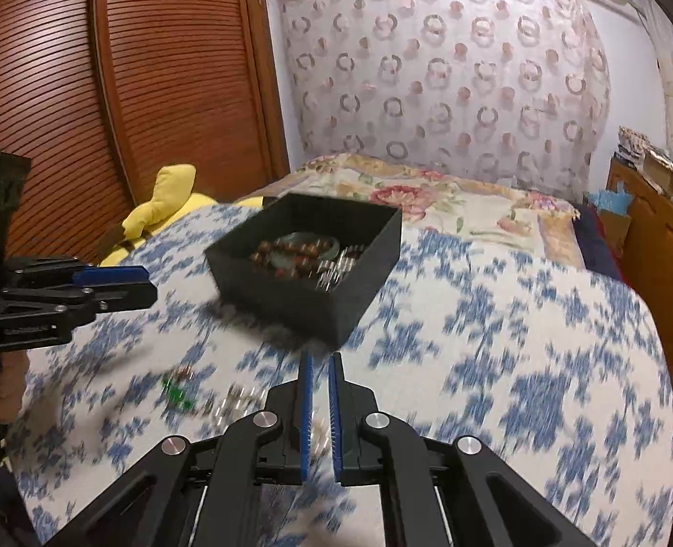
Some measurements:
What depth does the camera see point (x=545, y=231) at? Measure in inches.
33.8in
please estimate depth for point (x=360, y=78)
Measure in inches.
68.9in
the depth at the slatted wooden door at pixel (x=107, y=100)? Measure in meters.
0.554m
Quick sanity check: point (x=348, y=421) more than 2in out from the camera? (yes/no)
yes
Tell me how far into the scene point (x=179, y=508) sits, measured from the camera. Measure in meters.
0.044m
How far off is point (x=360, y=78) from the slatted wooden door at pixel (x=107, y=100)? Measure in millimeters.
1694mm
